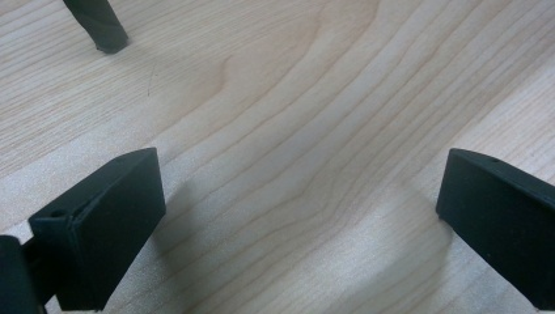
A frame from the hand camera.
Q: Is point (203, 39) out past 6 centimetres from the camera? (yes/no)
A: Yes
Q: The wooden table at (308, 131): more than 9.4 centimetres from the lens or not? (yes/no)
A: No
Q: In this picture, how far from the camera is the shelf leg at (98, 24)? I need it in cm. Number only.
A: 6.8
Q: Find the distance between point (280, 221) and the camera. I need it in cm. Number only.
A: 6.0
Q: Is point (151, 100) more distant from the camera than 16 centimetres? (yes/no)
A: No
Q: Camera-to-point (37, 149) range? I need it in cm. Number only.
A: 6.6
